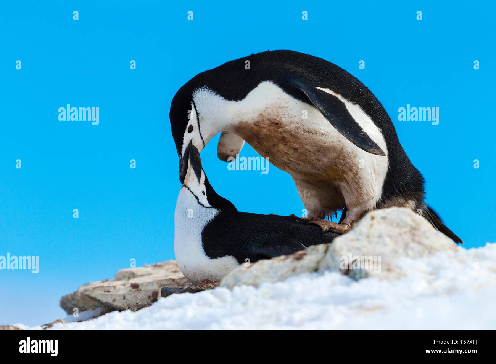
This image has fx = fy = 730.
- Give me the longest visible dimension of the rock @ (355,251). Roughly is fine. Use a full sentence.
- The real-world length of the rock @ (355,251) comes to approximately 36 cm.
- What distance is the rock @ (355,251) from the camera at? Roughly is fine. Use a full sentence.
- From the viewpoint of this photo, the rock @ (355,251) is 114 cm away.
